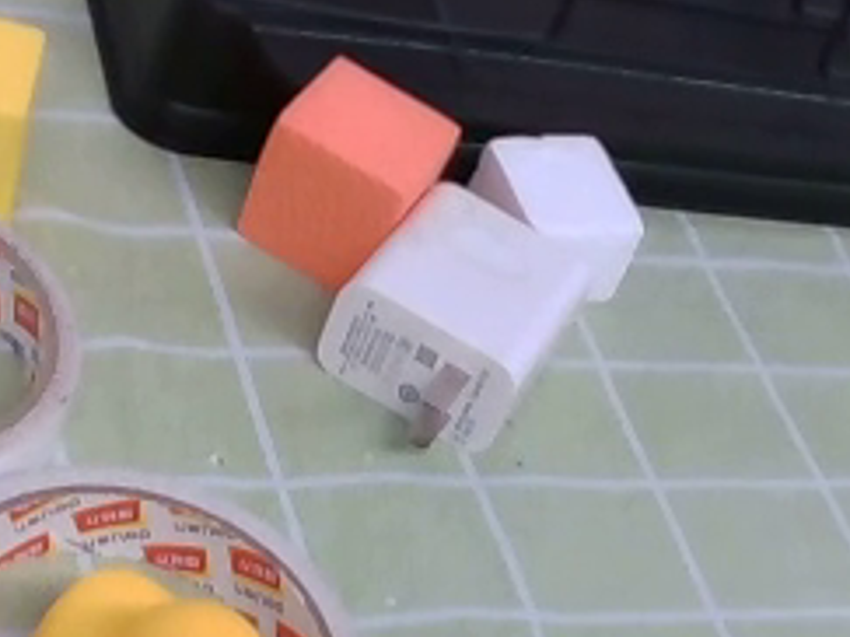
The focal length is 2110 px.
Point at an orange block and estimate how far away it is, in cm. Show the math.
Position in the image: (358, 148)
Edges: (288, 264), (394, 87)
Span in the image = √((394 − 288)² + (264 − 87)²) = 206 px
Actual span ≈ 4.9 cm
Distance = focal length × actual span / span in the image = 2110 × 4.9 / 206 = 50.2 cm
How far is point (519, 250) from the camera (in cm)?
49.4
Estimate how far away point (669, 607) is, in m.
0.47
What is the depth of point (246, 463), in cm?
45.9
